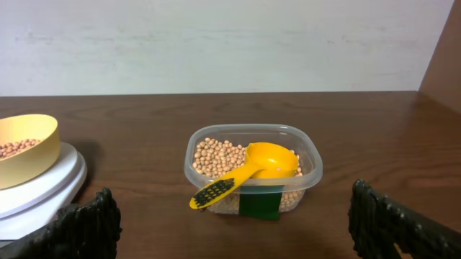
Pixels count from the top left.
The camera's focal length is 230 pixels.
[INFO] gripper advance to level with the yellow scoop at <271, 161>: 16 cm.
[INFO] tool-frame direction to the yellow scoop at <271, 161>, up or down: Down.
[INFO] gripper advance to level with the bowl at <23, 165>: 15 cm.
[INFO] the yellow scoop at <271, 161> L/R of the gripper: Right.
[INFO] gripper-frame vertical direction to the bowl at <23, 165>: Down.
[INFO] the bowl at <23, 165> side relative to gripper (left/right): Left.
